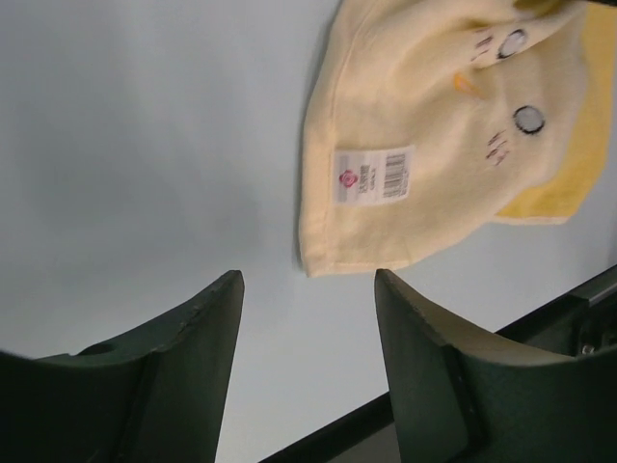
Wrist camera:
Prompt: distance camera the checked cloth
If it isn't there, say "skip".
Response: skip

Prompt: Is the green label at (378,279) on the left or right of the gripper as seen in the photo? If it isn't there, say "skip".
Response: skip

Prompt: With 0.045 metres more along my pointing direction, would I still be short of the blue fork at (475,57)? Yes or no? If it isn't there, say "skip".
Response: skip

